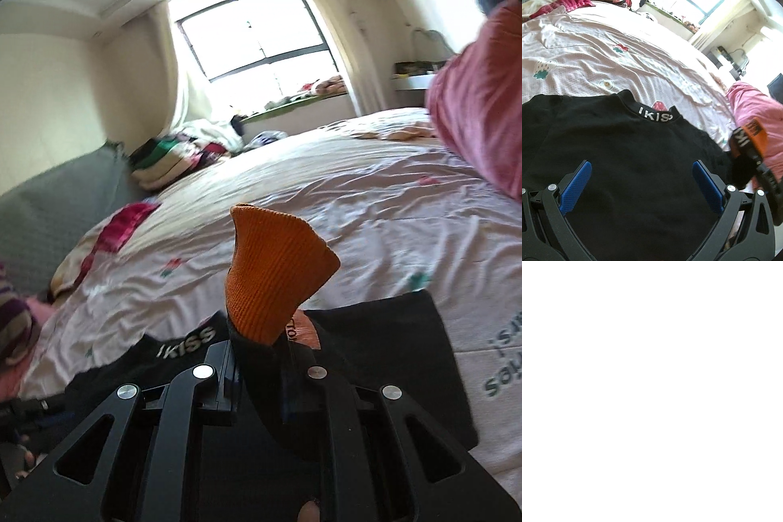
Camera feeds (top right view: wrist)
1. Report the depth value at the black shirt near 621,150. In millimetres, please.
Approx. 189 millimetres.
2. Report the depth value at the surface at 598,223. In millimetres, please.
Approx. 109 millimetres.
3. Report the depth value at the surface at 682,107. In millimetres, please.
Approx. 364 millimetres.
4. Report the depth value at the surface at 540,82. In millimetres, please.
Approx. 148 millimetres.
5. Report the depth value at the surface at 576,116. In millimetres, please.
Approx. 159 millimetres.
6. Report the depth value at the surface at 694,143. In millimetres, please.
Approx. 303 millimetres.
